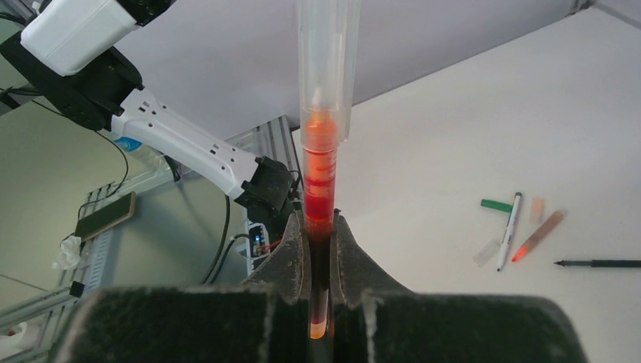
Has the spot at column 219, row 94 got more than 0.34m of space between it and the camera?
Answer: yep
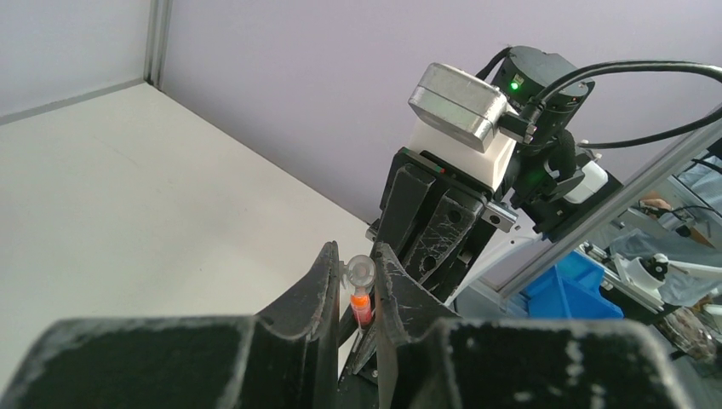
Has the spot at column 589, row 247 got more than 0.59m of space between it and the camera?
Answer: yep
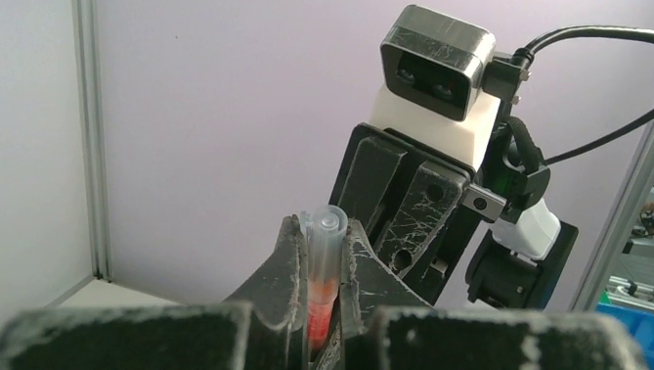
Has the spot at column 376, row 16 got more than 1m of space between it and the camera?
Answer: nope
